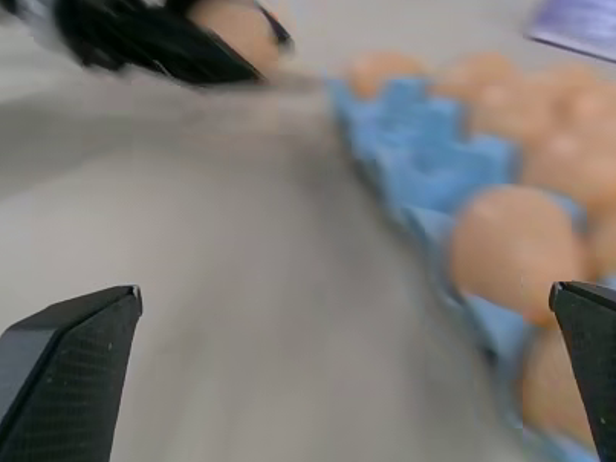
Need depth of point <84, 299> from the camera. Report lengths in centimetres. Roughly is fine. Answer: 9 cm
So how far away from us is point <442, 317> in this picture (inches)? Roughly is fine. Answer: 9 in
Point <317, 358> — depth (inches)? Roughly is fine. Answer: 8 in
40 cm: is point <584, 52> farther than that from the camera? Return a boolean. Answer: true
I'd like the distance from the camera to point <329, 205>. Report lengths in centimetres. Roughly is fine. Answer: 27 cm
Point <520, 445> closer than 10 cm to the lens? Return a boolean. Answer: false
